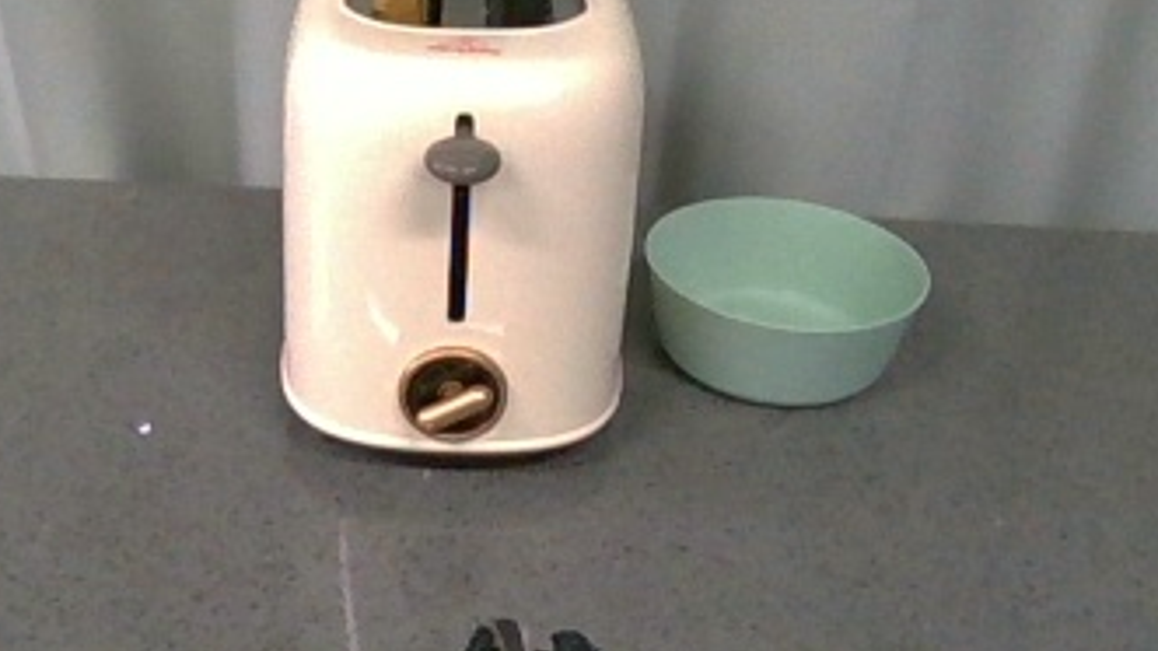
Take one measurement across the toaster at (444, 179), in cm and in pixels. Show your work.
Actual size ≈ 12.2 cm
Edge pixels: (283, 178), (633, 182)
Size in pixels = √((633 − 283)² + (182 − 178)²) = 350 px
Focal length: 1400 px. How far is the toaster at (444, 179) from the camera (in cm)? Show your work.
Depth = focal length × actual size / size in pixels = 1400 × 12.2 / 350 = 48.8 cm
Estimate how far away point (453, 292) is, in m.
0.49
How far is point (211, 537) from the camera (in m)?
0.50
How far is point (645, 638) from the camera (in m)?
0.46
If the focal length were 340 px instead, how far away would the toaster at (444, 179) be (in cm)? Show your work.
Depth = focal length × actual size / size in pixels = 340 × 12.2 / 350 = 11.9 cm
